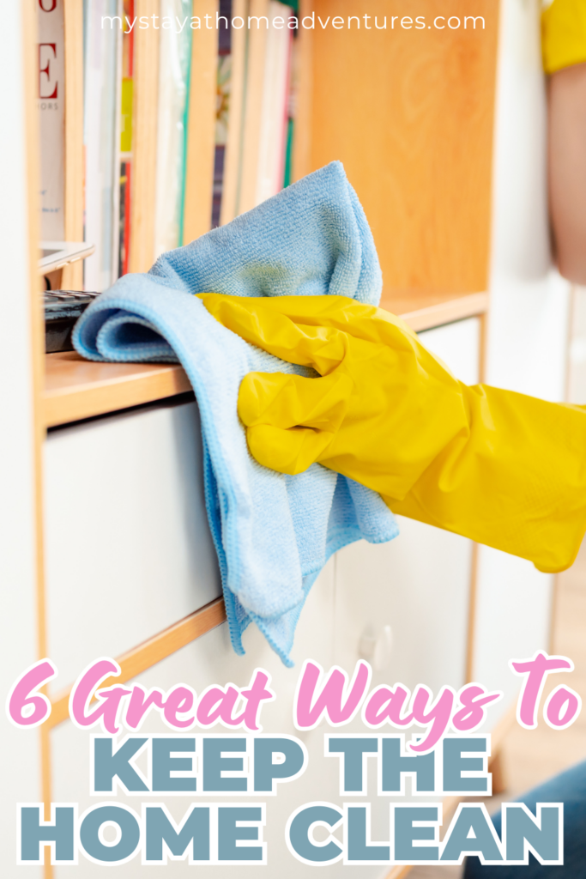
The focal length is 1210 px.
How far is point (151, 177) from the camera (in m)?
0.987
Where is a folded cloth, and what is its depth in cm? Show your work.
Location: (217, 362)
Endpoints: (238, 218), (287, 664)
Size in the image = √((287 − 238)² + (664 − 218)²) = 449 px
Real size ≈ 28.0 cm
Depth = focal length × real size / size in the image = 1210 × 28.0 / 449 = 75.5 cm
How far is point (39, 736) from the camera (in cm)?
65.3
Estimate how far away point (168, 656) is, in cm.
75.1
